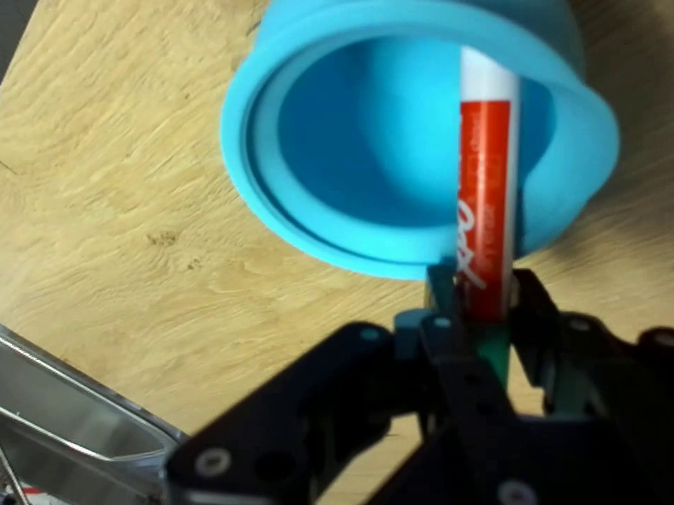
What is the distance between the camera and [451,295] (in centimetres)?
14.2

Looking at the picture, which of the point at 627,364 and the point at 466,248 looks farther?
the point at 466,248

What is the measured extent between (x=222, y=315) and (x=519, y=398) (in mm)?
224

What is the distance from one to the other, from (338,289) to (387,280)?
37mm

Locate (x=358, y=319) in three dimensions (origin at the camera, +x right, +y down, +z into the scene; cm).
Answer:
(1.5, 4.4, 34.0)

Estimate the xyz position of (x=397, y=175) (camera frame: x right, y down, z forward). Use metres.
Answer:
(0.023, -0.030, 0.197)

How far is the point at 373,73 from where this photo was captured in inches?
7.24

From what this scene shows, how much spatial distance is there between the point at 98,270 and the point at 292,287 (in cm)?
16.1

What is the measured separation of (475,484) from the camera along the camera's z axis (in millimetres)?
69

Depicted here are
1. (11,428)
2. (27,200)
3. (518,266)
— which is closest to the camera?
(518,266)

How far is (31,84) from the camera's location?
276 millimetres

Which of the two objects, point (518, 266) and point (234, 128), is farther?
point (518, 266)

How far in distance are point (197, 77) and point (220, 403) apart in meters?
0.38

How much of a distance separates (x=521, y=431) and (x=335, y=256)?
117 millimetres

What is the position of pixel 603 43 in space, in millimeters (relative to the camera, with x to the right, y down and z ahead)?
(91, -71, 168)

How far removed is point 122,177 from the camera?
12.11 inches

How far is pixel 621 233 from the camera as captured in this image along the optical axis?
0.22 metres

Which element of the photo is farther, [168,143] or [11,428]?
[11,428]

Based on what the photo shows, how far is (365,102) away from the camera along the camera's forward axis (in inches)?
7.38

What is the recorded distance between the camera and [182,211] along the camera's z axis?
313 millimetres

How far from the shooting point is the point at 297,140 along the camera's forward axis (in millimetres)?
172

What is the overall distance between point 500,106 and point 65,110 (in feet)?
0.79

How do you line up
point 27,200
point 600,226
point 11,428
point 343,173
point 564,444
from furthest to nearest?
1. point 11,428
2. point 27,200
3. point 600,226
4. point 343,173
5. point 564,444
